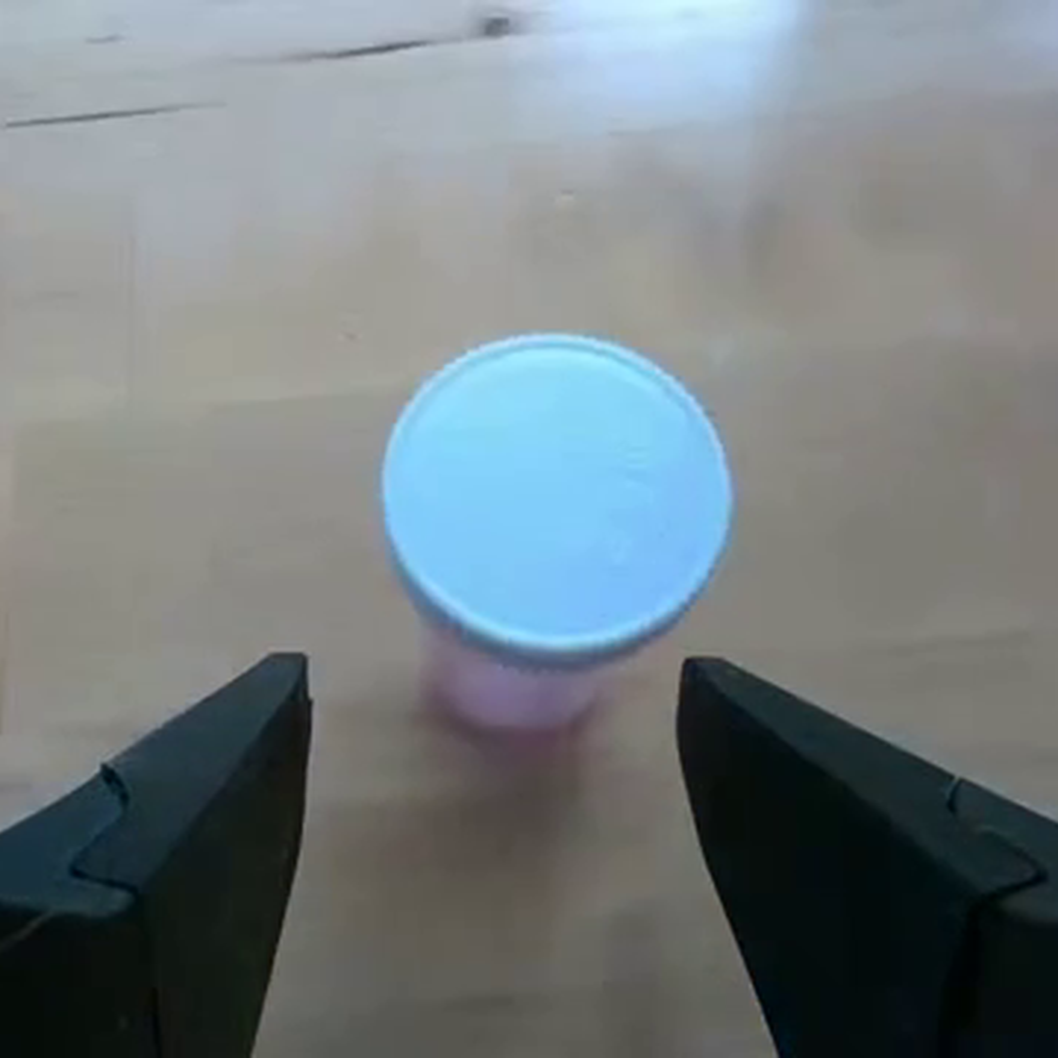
Query: Camera-to-white cap range? Reply in plain English.
Result: The white cap appears at a camera distance of 7 centimeters.
Query: How about the white cap, does it exceed 4 centimeters across? Yes or no?
Result: no
